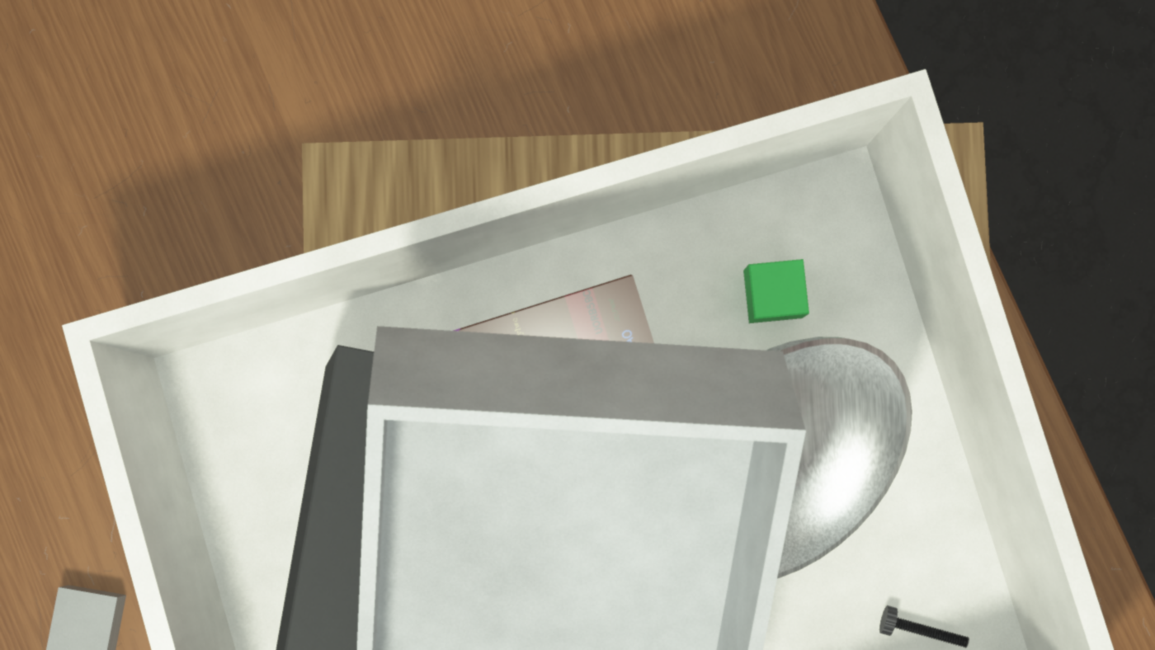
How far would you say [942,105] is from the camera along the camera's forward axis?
5.689ft

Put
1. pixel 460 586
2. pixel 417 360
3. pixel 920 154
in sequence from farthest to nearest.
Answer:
pixel 920 154 > pixel 460 586 > pixel 417 360

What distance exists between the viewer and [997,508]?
831mm

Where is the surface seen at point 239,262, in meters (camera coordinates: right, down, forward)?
(-0.173, -0.032, 0.875)

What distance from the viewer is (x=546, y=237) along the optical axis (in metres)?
0.86

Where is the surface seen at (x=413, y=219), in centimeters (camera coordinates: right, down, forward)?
(-8.4, -5.5, 87.7)

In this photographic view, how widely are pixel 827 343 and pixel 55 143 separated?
16.60 inches

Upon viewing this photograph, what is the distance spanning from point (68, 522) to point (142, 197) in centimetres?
17.0

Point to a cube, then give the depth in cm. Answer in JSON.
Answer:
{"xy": [775, 291], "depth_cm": 84.4}

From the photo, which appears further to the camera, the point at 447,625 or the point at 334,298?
the point at 334,298

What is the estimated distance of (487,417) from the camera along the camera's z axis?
0.62 m

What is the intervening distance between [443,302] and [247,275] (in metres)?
0.14

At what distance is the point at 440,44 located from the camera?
88.6 cm

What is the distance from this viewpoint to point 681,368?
66.0 cm

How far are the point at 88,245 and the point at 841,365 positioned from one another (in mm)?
392

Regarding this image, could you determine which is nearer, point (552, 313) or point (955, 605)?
point (552, 313)

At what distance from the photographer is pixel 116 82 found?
2.898 feet

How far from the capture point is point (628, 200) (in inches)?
32.18
